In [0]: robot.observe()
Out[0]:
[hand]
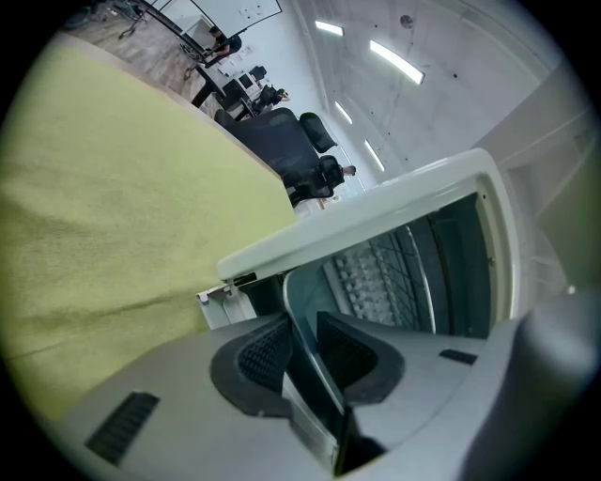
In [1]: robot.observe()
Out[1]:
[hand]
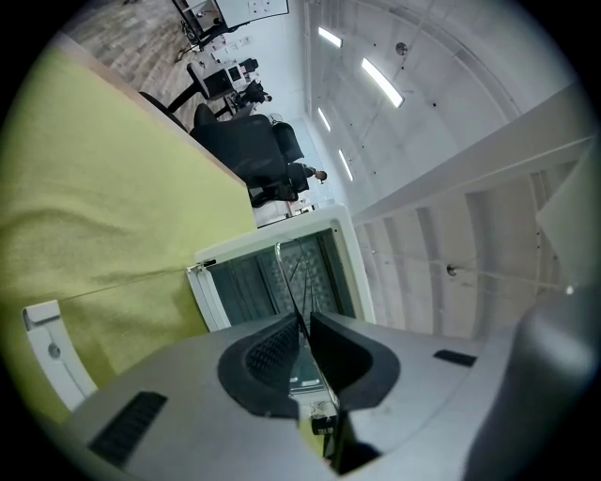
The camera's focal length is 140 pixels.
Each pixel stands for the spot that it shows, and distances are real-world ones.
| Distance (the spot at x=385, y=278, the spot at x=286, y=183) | 192.2in |
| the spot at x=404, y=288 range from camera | 148.4in |
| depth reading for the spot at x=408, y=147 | 90.2in |
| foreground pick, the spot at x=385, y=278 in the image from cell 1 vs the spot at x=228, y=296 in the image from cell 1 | the spot at x=228, y=296 in the image from cell 1 |
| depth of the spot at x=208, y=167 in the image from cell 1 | 12.8in |
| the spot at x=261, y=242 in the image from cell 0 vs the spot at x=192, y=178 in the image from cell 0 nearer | the spot at x=261, y=242 in the image from cell 0 |
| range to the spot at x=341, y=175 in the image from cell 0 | 49.5in |
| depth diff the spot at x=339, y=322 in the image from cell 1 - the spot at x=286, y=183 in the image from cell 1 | -52.8in |
